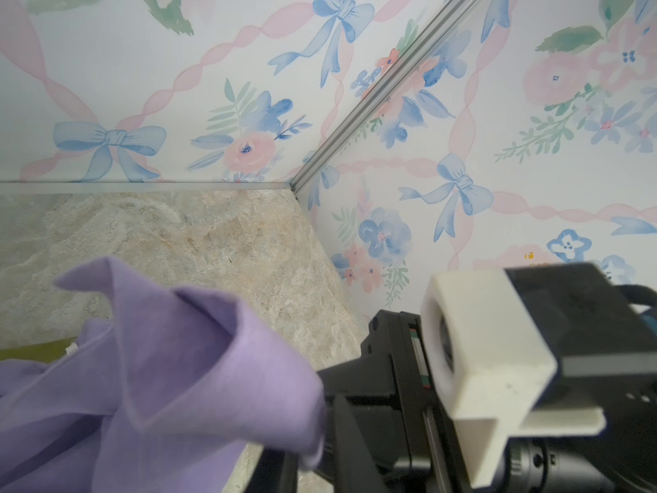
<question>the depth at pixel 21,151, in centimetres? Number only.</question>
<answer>33.8</answer>
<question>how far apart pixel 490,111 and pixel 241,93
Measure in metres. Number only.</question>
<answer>0.506</answer>
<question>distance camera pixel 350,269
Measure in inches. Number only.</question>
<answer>33.0</answer>
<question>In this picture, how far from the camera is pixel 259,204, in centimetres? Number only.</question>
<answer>67.5</answer>
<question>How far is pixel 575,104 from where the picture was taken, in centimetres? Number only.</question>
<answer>53.1</answer>
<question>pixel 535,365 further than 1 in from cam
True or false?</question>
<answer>true</answer>
